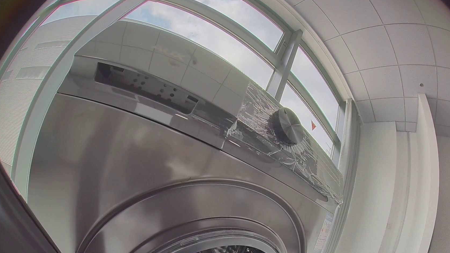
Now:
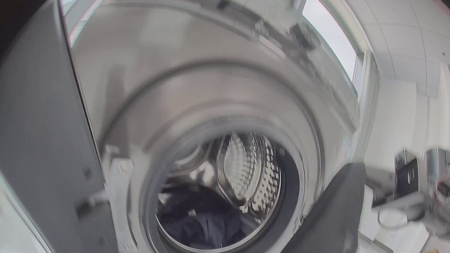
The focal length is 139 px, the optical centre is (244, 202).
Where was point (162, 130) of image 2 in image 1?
[132, 252]
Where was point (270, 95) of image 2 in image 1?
[243, 204]
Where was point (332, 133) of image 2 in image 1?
[312, 219]
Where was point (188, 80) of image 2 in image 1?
[153, 204]
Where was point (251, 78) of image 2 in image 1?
[222, 191]
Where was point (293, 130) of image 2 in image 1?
[268, 230]
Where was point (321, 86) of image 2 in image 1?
[300, 180]
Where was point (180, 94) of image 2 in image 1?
[146, 219]
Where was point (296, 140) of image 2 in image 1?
[272, 238]
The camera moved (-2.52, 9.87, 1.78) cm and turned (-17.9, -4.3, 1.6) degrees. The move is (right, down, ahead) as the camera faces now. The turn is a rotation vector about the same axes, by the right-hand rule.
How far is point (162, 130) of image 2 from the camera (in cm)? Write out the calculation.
Same point in image 1: (132, 252)
Lens distortion: too large to triangulate
Estimated depth ≈ 13.2 cm
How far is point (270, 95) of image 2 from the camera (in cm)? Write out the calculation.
Same point in image 1: (243, 204)
Lens distortion: too large to triangulate
Estimated depth ≈ 17.2 cm
